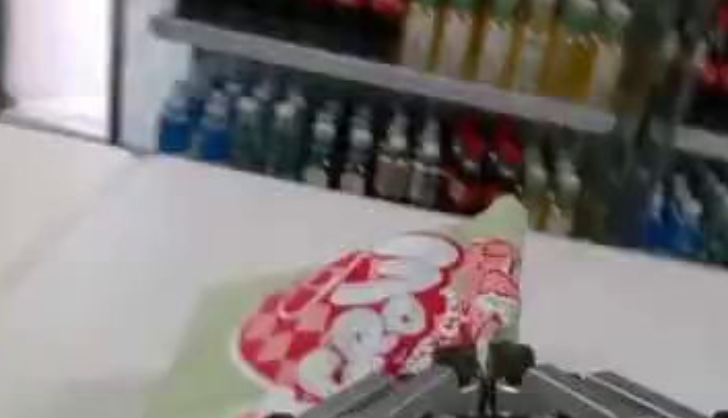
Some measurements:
[INFO] point (262, 215) compared to point (419, 54), nearer: point (262, 215)
[INFO] point (271, 99) to point (328, 122) dist: 0.4 ft
[INFO] line length point (419, 54) to point (262, 215): 2.6 ft
